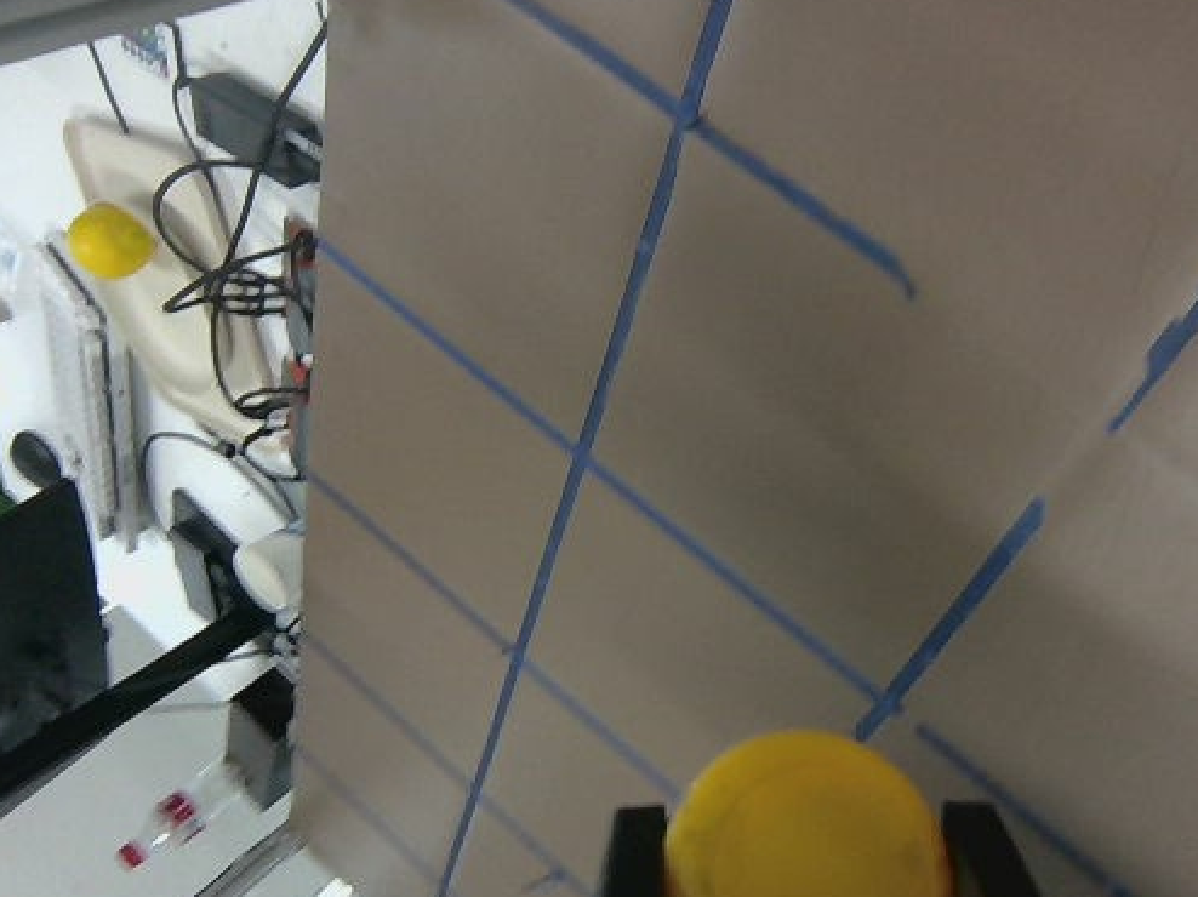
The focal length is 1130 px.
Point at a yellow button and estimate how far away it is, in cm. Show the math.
Pixel: (808, 881)
Edge pixels: (668, 890), (949, 890)
Size in pixels = 949 - 668 = 281 px
Real size ≈ 3.5 cm
Distance = focal length · real size / size in pixels = 1130 · 3.5 / 281 = 14.1 cm
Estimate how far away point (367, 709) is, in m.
1.066
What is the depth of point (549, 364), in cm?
67.0
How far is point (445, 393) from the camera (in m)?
0.743
